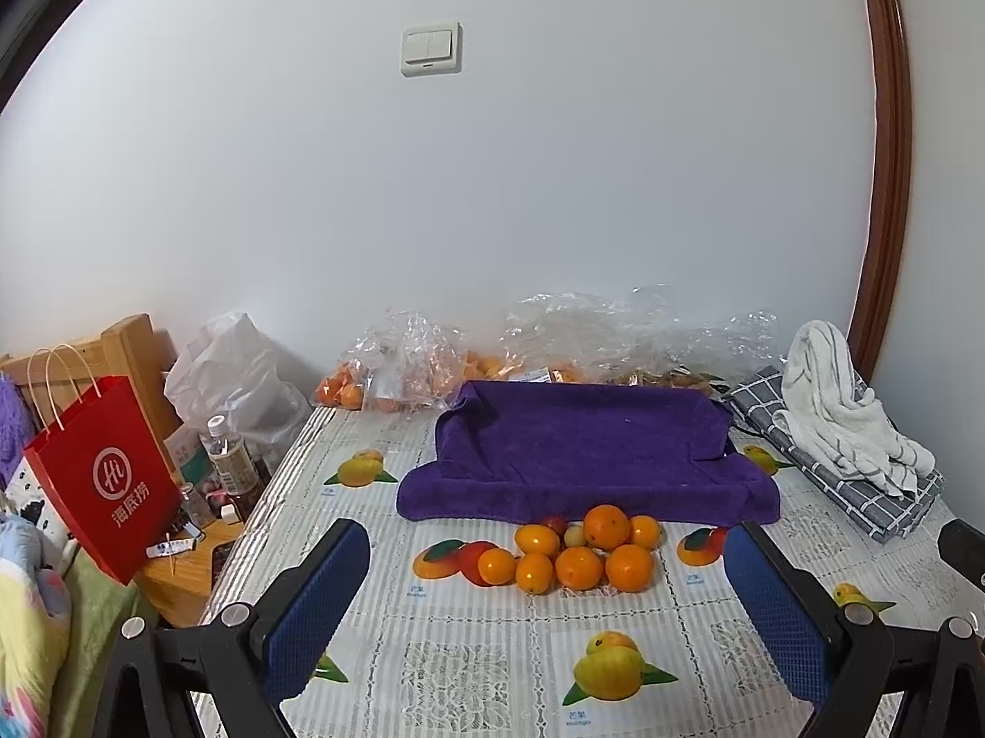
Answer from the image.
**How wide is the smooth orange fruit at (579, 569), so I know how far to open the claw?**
4.0 cm

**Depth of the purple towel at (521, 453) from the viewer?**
49.2 cm

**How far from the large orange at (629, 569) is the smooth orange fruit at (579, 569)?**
4.1 cm

